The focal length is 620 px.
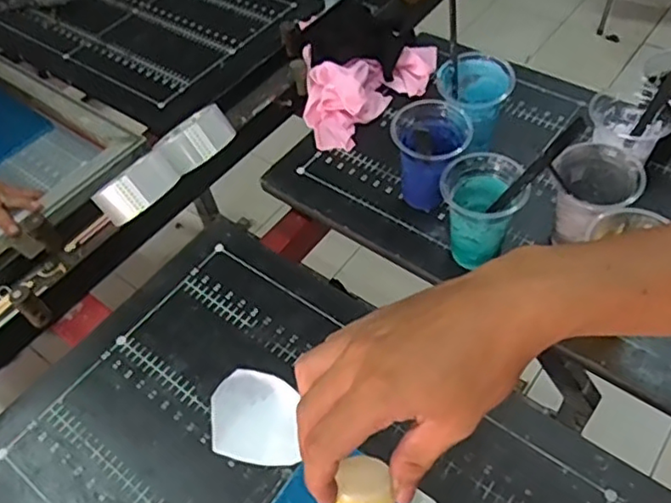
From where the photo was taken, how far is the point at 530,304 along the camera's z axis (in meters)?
0.299

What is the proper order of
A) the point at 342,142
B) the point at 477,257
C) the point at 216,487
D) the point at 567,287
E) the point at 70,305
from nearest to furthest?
1. the point at 567,287
2. the point at 216,487
3. the point at 477,257
4. the point at 70,305
5. the point at 342,142

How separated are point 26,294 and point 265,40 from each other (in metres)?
0.569

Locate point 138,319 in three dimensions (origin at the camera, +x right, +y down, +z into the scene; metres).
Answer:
(-0.227, 0.079, 0.710)

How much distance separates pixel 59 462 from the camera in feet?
2.024

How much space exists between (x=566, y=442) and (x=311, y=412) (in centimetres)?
35.1

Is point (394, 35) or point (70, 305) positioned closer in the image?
point (70, 305)

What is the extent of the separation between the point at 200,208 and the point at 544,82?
1.123 metres

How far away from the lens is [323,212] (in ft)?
2.579

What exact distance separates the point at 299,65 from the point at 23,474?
2.008 feet

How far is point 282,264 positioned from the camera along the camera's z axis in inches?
28.98

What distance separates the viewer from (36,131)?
3.045 feet

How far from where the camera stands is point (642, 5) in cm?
218.8

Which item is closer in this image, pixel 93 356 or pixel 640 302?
pixel 640 302

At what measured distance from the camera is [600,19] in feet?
7.494

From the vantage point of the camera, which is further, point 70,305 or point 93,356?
point 70,305

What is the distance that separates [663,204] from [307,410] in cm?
57.9

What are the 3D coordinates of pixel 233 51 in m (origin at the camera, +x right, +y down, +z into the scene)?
(-0.169, -0.330, 1.021)

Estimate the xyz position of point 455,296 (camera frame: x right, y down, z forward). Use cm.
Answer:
(6.1, 2.3, 31.5)

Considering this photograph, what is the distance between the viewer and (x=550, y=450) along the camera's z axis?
0.577 metres

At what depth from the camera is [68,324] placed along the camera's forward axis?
73.7 centimetres

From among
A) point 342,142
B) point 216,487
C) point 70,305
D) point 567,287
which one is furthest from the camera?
point 342,142

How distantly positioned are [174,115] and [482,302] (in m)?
0.747
